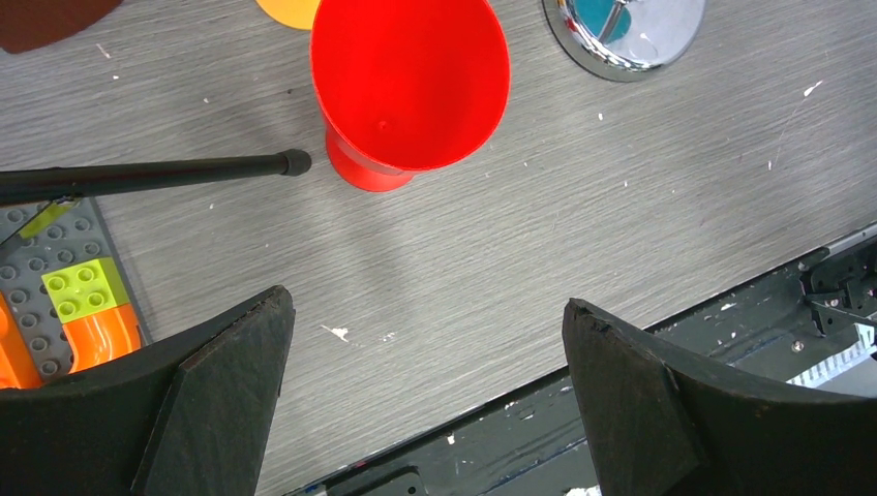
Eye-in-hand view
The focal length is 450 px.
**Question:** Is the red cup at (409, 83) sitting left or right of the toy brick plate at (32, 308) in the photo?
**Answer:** right

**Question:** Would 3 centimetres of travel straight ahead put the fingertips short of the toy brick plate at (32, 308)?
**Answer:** yep

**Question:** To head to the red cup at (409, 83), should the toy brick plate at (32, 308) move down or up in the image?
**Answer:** up

